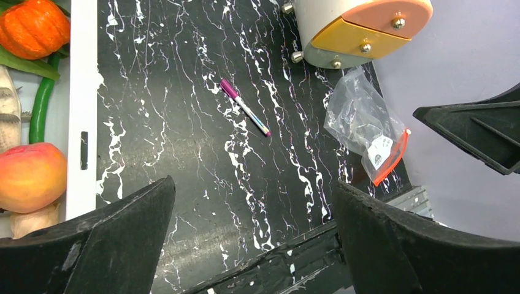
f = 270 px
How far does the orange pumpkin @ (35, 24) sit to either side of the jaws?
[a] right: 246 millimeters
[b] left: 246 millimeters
b
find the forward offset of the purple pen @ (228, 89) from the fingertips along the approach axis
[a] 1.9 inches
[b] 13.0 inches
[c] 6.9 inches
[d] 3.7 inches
b
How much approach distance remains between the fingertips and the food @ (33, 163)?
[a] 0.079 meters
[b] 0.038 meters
a
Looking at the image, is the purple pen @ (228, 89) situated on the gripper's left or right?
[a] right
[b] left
b
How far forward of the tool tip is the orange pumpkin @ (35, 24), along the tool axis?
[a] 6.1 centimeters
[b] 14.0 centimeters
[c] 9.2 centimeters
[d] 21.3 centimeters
d
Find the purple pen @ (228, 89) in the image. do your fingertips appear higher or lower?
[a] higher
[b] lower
b
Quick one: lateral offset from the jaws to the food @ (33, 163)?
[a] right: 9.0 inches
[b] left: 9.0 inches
b
